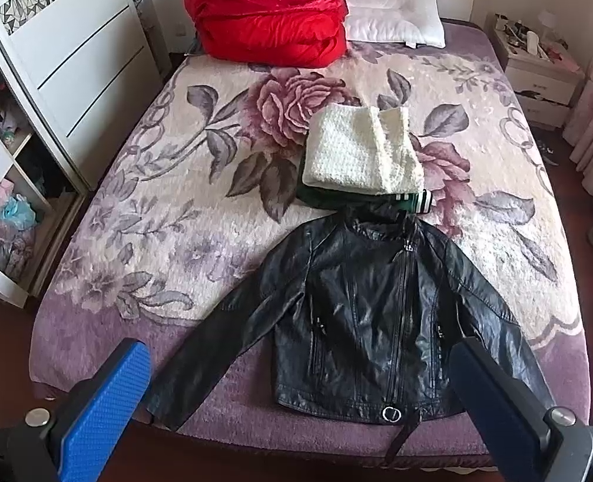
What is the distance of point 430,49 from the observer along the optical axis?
4.174ft

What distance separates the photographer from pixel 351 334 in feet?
2.24

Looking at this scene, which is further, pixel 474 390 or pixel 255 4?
pixel 255 4

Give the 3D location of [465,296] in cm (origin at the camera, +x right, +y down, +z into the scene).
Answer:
(35.9, 11.9, 69.9)

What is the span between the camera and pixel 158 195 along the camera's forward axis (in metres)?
0.94

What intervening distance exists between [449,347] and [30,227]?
64.83 inches

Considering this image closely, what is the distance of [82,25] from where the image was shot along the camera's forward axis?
1.18m

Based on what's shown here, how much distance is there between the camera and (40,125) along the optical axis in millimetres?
1148

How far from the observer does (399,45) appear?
1.29m

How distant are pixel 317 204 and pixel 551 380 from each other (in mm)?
686

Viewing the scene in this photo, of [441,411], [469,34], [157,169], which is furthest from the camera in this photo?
[469,34]

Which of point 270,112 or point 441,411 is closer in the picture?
point 441,411

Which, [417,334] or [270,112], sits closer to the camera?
[417,334]

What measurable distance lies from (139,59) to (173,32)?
347 mm

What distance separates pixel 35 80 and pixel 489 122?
1683mm

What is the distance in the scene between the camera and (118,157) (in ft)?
3.43

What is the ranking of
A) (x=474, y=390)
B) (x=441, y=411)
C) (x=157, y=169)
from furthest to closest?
(x=157, y=169), (x=441, y=411), (x=474, y=390)

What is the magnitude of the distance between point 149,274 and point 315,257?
395 millimetres

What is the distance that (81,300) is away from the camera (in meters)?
0.78

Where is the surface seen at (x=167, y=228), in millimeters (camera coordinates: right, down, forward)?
(-330, -31, 878)

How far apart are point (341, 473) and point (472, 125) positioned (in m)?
1.13

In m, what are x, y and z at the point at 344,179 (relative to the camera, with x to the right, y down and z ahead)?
(0.104, -0.133, 0.768)

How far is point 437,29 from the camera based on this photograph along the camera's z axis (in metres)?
1.26
